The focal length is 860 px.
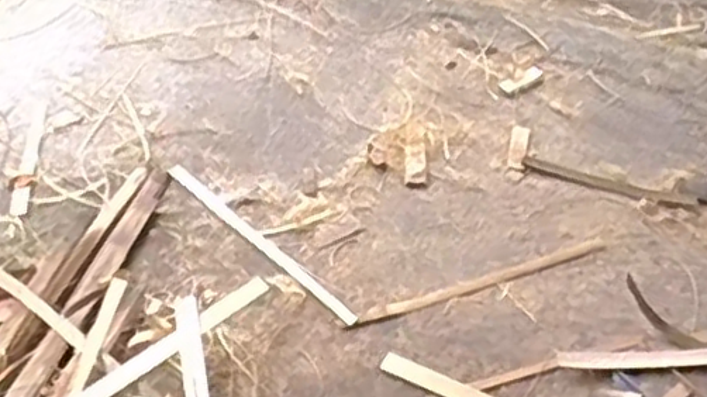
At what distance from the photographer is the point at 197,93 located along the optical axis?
1229 millimetres

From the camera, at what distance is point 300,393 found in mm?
887

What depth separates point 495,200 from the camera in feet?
3.579

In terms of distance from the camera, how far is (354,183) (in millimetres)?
1107

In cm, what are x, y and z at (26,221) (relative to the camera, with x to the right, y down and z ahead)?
(-39.0, 2.9, 104.8)

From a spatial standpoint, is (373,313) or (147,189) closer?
(373,313)

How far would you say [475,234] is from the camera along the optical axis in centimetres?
104.9

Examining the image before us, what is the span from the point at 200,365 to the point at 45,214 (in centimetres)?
32.9

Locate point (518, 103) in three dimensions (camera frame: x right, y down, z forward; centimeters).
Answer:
(23.7, -13.5, 123.4)

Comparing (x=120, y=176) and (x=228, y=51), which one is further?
(x=228, y=51)

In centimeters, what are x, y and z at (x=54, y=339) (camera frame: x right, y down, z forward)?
(-30.9, 14.7, 89.9)

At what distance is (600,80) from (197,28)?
0.608 meters

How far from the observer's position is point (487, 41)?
1315mm

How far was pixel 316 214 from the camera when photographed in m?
1.063

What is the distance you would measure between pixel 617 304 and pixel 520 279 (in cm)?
11.4

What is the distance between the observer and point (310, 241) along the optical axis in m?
1.036

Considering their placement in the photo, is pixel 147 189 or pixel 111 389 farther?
pixel 147 189

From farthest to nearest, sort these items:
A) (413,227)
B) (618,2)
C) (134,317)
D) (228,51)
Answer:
(618,2) → (228,51) → (413,227) → (134,317)

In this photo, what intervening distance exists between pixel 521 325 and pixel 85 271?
0.495 m

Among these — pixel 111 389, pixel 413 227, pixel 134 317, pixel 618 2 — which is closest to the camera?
pixel 111 389

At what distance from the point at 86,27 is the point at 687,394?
3.259 ft

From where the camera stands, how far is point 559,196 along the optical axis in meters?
1.094

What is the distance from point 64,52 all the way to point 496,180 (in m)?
0.659
